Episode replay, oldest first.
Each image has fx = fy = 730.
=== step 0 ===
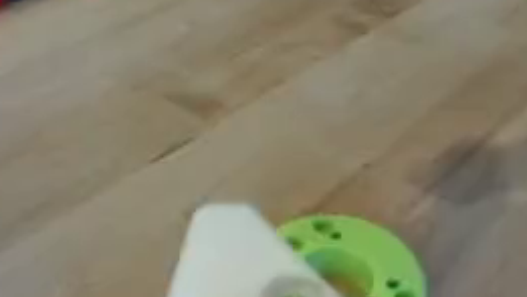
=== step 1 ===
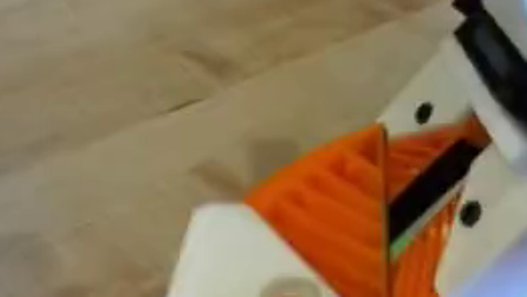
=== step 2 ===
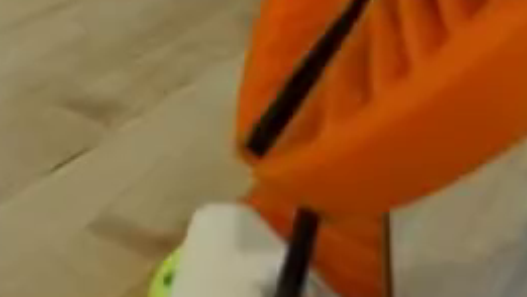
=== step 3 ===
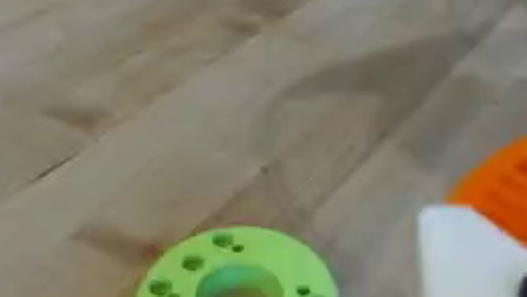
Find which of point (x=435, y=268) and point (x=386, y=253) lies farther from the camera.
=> point (x=386, y=253)
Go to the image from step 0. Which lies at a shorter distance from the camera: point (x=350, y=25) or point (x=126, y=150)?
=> point (x=126, y=150)
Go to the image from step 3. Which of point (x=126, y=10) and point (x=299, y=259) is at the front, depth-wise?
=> point (x=299, y=259)
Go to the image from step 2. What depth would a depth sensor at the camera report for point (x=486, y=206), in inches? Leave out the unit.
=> 16.1
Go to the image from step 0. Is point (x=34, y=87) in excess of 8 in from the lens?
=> Yes.
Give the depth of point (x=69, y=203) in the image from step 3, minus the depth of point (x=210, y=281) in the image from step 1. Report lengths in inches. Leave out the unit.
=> 11.5
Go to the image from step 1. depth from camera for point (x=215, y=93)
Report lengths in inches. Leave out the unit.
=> 17.8
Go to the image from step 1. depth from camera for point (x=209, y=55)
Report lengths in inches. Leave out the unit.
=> 19.0
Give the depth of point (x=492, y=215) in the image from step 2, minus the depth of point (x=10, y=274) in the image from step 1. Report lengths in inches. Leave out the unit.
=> 2.5
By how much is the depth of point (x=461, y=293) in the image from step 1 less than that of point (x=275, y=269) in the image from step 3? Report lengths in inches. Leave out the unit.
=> 3.9
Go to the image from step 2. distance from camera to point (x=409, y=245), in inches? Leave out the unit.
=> 15.2
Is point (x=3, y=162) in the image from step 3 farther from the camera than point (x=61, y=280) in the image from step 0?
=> Yes.
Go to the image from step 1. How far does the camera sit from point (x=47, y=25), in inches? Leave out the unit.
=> 19.1
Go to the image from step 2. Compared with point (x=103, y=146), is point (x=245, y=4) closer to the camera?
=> No.
